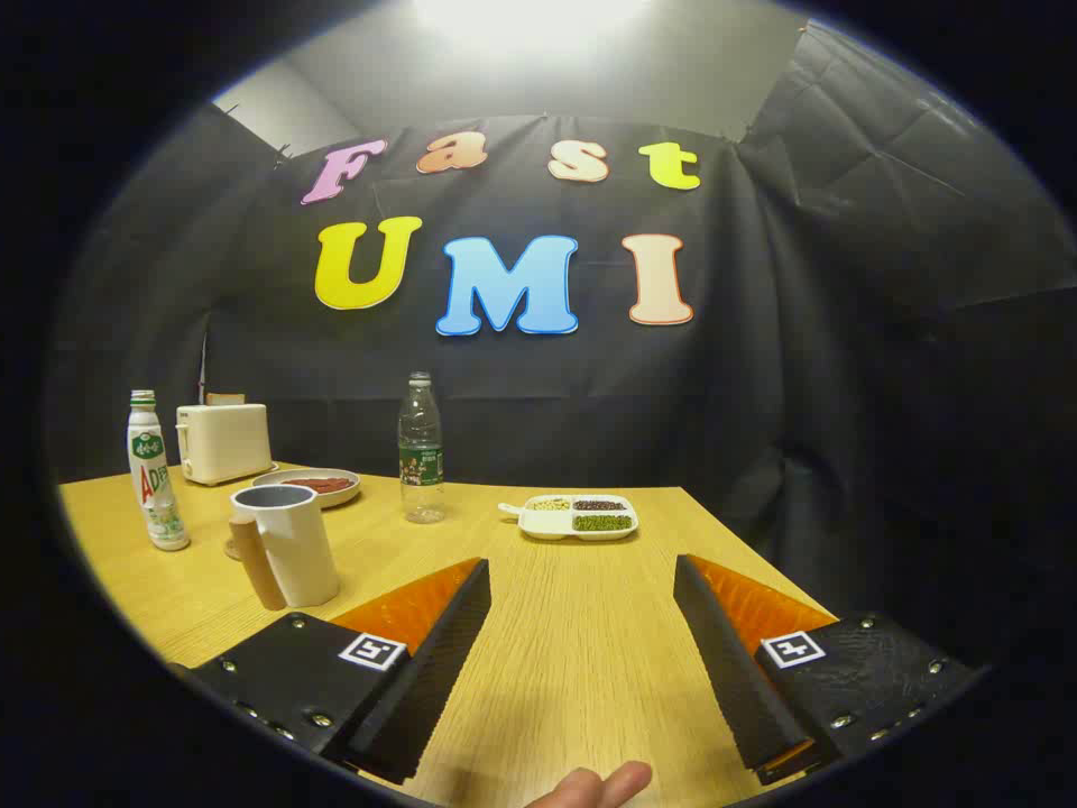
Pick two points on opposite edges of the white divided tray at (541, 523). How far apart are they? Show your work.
Real span ~ 15.1 cm
Edge pixels: (517, 517), (637, 517)
Apparent span = 637 - 517 = 120 px
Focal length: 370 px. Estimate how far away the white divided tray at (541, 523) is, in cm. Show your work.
Depth = focal length * real span / apparent span = 370 * 15.1 / 120 = 46.6 cm
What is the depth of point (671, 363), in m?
0.887
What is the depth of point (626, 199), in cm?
86.1
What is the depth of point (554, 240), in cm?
84.0
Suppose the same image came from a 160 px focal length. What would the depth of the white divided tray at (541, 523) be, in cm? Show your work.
Depth = focal length * real span / apparent span = 160 * 15.1 / 120 = 20.1 cm
